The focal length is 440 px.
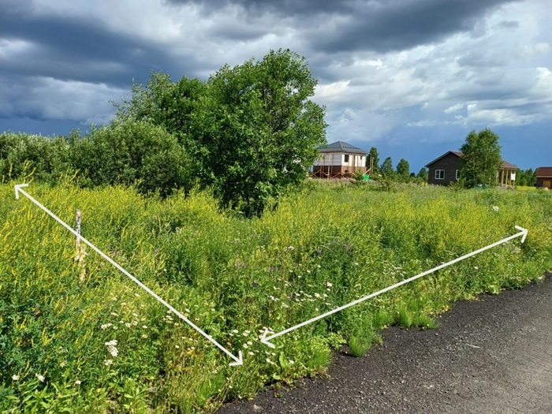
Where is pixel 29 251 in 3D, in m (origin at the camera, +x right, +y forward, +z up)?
(-2.25, 3.98, -0.41)

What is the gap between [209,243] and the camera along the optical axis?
5.78m

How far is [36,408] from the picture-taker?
301 cm

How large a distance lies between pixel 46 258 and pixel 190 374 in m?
1.66

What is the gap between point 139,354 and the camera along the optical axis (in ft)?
12.4

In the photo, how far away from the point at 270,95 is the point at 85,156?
6.30 m

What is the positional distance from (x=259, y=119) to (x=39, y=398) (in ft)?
35.5

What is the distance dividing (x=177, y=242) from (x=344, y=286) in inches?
91.0

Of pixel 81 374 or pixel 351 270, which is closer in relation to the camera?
pixel 81 374

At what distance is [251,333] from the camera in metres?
4.47

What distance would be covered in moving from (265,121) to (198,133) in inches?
99.3

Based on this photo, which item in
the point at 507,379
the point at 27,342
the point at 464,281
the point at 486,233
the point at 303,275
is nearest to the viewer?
the point at 27,342

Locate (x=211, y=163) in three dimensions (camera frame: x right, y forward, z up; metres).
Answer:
(-1.99, 13.48, 1.34)

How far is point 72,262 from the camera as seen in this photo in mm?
4371

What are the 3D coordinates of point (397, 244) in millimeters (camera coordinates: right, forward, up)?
(2163, 7793, -676)

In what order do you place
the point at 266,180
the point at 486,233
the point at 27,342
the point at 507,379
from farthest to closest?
the point at 266,180, the point at 486,233, the point at 507,379, the point at 27,342

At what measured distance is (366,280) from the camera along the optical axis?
19.6 ft

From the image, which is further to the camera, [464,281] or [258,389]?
[464,281]

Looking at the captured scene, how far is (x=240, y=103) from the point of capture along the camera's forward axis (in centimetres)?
1372

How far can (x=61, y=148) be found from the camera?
56.6ft

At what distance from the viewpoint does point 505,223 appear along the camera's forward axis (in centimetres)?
1064

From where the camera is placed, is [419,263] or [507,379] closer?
[507,379]

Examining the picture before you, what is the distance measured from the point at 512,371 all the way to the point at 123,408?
398cm
